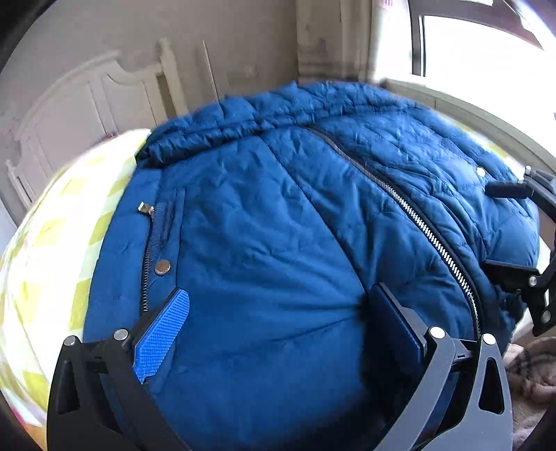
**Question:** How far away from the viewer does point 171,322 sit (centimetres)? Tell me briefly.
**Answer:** I'd estimate 8.7 centimetres.

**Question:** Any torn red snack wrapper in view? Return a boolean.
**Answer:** False

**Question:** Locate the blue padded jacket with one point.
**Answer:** 278,222

